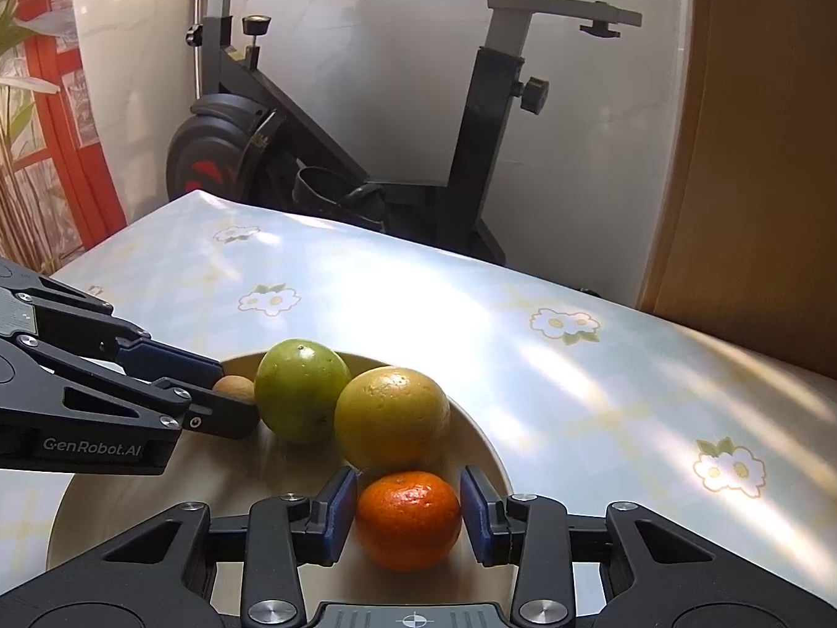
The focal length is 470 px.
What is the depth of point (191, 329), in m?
0.313
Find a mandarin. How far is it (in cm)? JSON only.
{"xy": [409, 521], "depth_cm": 12.9}
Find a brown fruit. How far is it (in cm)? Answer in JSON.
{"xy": [234, 387], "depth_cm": 20.9}
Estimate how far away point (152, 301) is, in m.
0.346
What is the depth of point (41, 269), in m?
0.627
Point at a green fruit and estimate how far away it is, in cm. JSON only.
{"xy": [302, 390], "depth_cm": 19.6}
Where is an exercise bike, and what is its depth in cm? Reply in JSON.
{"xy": [319, 137], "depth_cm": 77.8}
